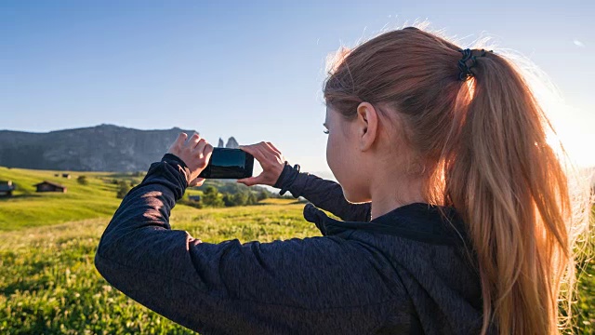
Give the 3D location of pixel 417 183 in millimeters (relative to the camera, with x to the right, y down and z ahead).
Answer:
(545, 74, 1863)

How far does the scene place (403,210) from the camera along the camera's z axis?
170 cm

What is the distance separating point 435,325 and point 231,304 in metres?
0.79

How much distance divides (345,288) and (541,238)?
0.98m

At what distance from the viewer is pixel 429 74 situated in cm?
186

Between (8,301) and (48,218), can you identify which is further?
(48,218)

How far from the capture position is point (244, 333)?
1.54m

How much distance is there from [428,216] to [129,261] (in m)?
1.20

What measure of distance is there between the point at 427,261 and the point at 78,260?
9114 mm

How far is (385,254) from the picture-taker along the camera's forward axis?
1.55 m

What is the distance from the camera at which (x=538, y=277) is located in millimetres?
1761

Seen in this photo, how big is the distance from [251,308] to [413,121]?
1.05 meters

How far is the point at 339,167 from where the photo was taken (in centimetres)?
202

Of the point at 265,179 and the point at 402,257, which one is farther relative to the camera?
the point at 265,179

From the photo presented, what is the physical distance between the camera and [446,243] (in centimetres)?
162

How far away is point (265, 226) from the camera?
1506cm

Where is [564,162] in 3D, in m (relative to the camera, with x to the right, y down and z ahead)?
(1.24, -0.02, 1.91)

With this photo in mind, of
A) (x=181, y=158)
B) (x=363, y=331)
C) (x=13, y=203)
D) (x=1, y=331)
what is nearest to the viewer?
(x=363, y=331)

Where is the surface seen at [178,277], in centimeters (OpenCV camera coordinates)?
(-44, 41, 152)

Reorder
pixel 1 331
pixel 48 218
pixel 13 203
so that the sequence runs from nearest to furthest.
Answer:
pixel 1 331 → pixel 48 218 → pixel 13 203

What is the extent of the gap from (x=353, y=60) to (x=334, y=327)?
123cm

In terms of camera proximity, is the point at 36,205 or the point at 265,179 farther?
the point at 36,205

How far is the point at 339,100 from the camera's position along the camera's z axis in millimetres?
1990
